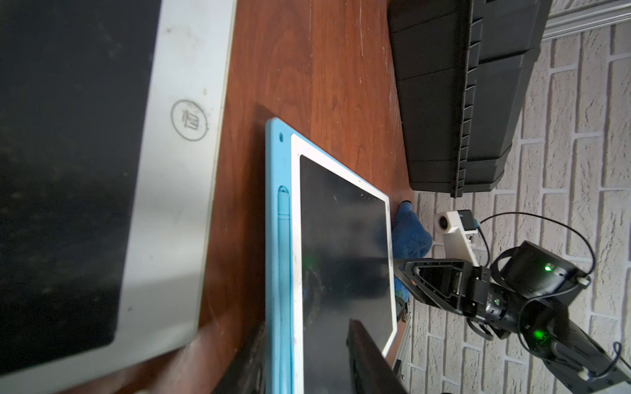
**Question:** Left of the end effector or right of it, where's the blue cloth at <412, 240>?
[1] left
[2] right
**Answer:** 2

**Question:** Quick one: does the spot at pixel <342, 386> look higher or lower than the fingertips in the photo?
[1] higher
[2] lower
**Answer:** 2

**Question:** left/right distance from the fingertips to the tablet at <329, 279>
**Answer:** right 1.3 cm

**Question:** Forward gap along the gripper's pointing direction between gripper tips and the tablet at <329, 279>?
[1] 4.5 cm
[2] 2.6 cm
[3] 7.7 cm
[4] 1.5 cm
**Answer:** 1

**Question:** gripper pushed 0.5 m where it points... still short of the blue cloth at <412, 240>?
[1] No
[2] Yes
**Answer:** 1

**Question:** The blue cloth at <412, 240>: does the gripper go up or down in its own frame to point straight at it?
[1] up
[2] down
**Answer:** 2

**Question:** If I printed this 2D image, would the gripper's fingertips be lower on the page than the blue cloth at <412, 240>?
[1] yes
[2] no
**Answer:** 1

